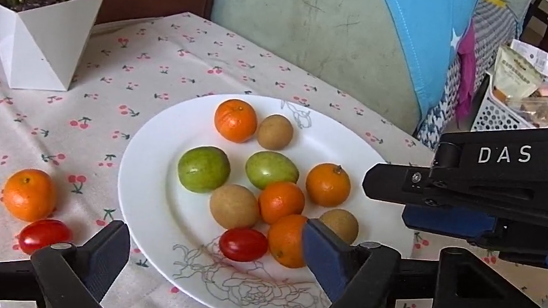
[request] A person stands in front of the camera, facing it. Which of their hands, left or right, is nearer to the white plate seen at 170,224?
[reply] Right.
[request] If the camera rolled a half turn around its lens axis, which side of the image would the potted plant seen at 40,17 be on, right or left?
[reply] Right.
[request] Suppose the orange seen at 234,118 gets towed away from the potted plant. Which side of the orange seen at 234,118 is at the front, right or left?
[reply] Right.
